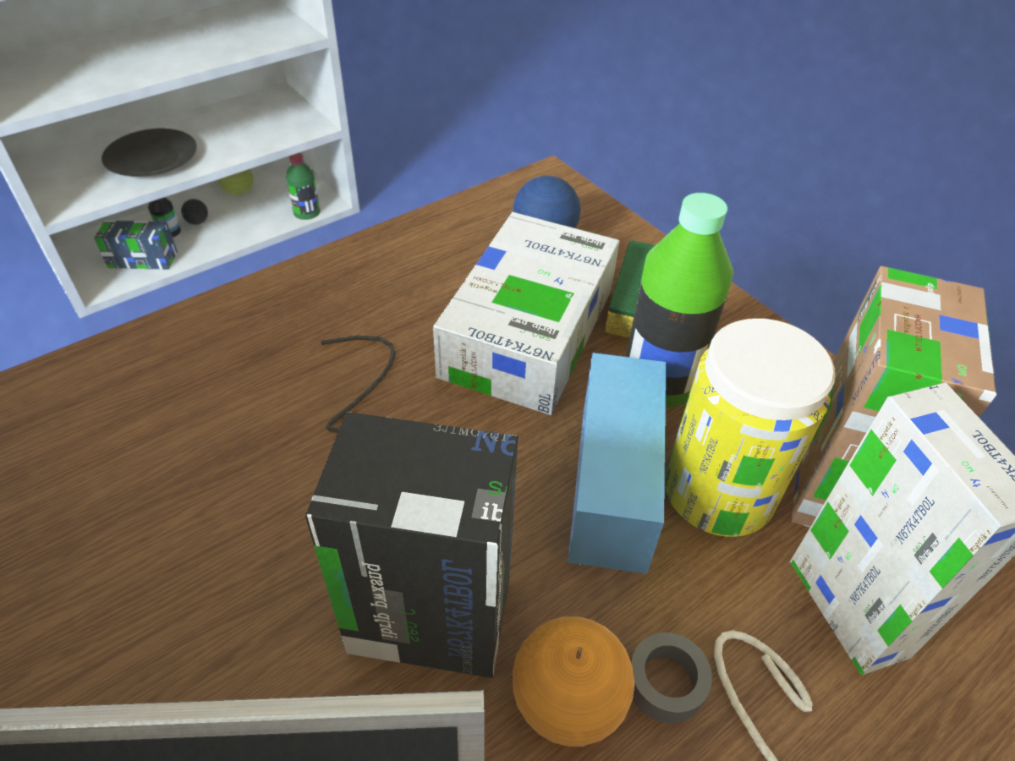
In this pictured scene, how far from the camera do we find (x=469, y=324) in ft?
1.99

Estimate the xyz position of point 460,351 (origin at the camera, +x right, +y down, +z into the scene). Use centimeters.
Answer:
(-3.7, -2.3, 61.2)

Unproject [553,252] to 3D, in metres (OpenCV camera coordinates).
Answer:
(0.040, -0.111, 0.671)

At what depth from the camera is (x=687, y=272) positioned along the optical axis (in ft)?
1.77

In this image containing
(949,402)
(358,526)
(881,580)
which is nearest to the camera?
(358,526)

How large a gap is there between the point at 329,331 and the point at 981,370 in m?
0.49

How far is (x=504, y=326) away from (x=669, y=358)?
13.0 cm

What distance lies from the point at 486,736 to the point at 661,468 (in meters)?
0.20

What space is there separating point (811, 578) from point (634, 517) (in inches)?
5.38

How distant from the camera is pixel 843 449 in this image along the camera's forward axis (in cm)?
49.5

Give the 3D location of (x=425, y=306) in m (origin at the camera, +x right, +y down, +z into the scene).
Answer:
(-0.075, -0.068, 0.709)

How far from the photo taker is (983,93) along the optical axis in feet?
7.60

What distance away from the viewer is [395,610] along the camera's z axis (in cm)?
43.0

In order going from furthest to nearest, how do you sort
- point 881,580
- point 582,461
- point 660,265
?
point 660,265
point 582,461
point 881,580

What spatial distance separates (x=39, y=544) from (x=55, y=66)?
3.983ft

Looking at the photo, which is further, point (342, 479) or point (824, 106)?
point (824, 106)

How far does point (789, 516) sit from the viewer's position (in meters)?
0.57

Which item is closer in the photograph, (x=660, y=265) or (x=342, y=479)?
(x=342, y=479)

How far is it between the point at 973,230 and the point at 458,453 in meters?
1.88

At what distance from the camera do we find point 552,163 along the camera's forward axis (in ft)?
2.88

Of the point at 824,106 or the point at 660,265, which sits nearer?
the point at 660,265

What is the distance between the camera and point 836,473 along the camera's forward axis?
51.2cm

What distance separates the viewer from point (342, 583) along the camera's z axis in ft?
1.36
